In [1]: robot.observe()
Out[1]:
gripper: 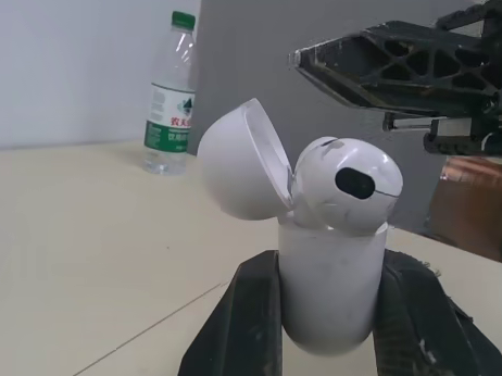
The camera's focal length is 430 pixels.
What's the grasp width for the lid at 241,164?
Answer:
0.016 m
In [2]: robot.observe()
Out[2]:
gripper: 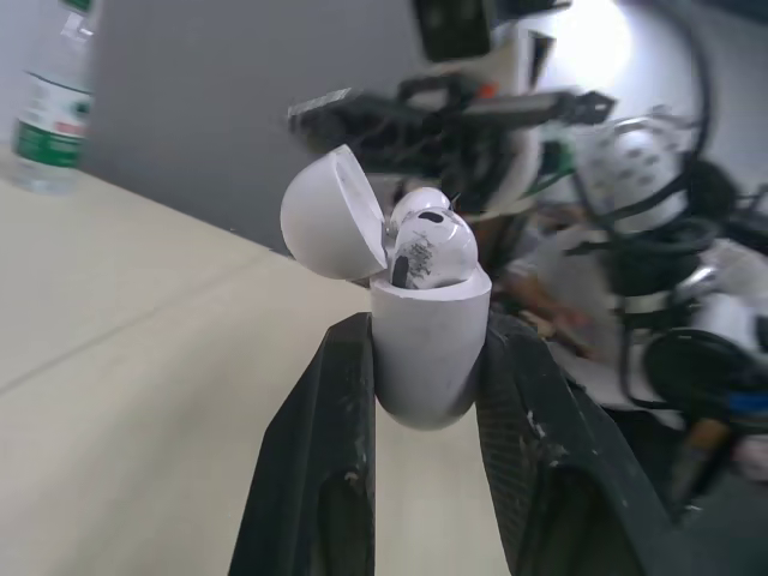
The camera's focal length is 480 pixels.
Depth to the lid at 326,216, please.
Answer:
0.075 m
